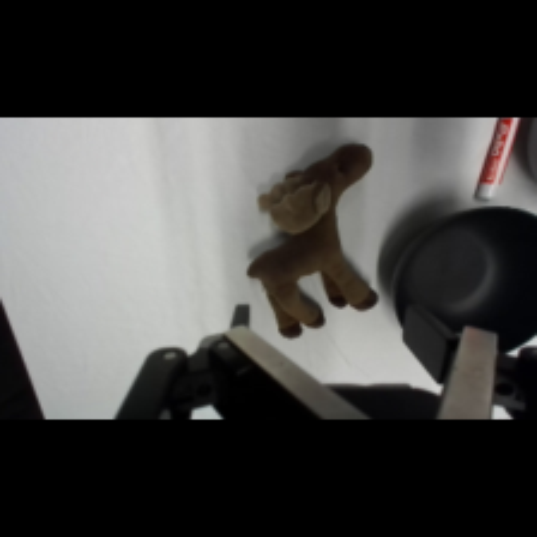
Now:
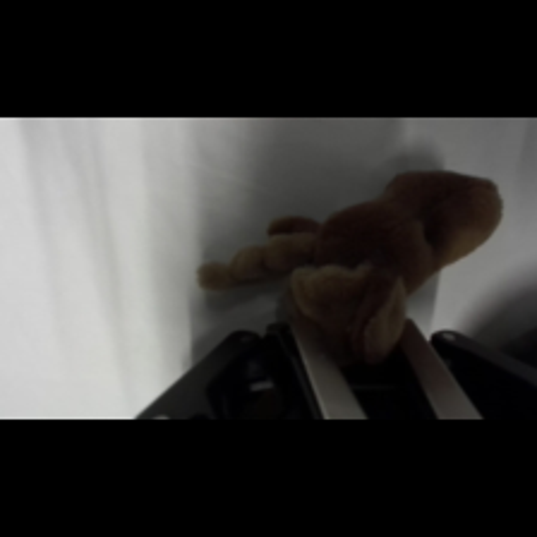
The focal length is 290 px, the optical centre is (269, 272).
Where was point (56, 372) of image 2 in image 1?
[193, 253]
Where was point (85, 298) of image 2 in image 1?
[209, 215]
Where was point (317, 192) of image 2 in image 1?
[314, 161]
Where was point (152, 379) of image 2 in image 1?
[238, 256]
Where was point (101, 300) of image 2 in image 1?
[216, 216]
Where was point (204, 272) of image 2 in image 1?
[264, 199]
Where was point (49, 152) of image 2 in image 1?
[197, 148]
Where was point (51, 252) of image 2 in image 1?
[195, 194]
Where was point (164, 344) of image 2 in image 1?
[244, 237]
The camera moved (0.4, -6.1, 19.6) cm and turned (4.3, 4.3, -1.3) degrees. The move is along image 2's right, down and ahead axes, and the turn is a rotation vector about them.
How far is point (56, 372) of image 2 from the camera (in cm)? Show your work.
In image 1: (193, 253)
Lens distortion: small
Without the rotation = (193, 253) rotated by (-4.3, -4.3, 1.3) degrees = (170, 273)
Parallax in x = 170 − 56 = 114 px
Pixels from centre = 170 − 269 = -99 px
Depth = (focal length × move right − pixels from centre × move ahead) ÷ parallax = (290 × 0.4 − (-99) × 19.6) ÷ 114 = (116 − (-1940.4)) ÷ 114 = 2056.4 ÷ 114 = 18.0 cm
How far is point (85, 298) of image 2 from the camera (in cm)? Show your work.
In image 1: (209, 215)
Lens distortion: small
Without the rotation = (209, 215) rotated by (-4.3, -4.3, 1.3) degrees = (188, 235)
Parallax in x = 188 − 85 = 103 px
Pixels from centre = 188 − 269 = -81 px
Depth = (focal length × move right − pixels from centre × move ahead) ÷ parallax = (290 × 0.4 − (-81) × 19.6) ÷ 103 = (116 − (-1587.6)) ÷ 103 = 1703.6 ÷ 103 = 16.5 cm
